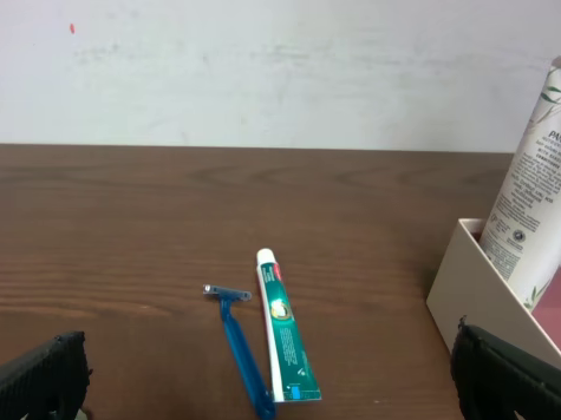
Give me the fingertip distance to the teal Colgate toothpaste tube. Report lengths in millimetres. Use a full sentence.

Measured from the fingertips, the teal Colgate toothpaste tube is 187mm away.

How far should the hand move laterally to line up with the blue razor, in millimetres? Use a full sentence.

In the left-right direction, the blue razor is displaced from the claw by 28mm to the left.

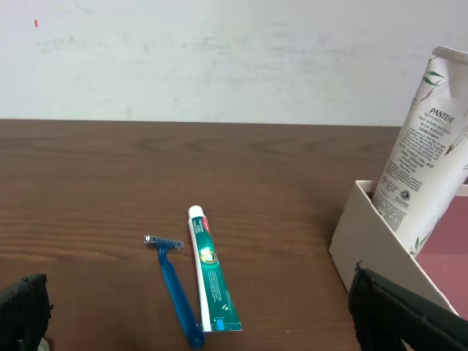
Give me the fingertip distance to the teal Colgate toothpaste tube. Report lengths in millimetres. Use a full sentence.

Measured from the fingertips, the teal Colgate toothpaste tube is 188mm away.

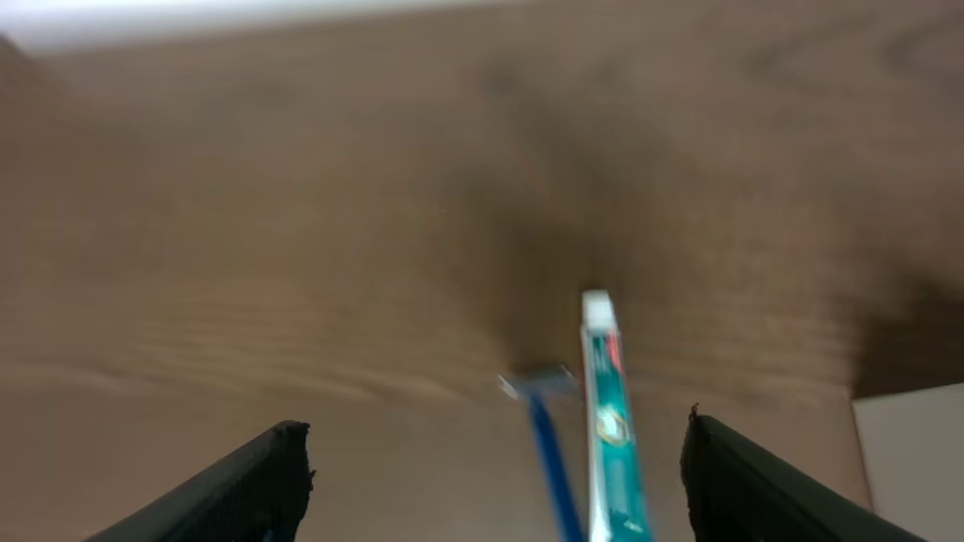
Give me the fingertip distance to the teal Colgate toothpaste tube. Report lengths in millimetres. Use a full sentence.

Measured from the fingertips, the teal Colgate toothpaste tube is 201mm away.

